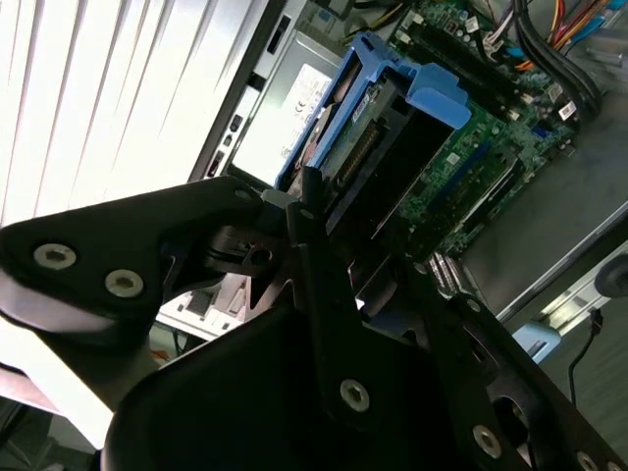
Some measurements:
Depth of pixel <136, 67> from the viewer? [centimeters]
Somewhere near 44 cm.
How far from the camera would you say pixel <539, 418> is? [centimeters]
Somewhere near 9 cm.
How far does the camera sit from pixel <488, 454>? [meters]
Estimated at 0.07 m.
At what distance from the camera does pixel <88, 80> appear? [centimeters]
Estimated at 45 cm.
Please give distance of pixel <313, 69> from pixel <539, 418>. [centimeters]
Best guess: 26 cm.
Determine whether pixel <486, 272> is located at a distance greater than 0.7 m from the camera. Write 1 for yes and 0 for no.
0
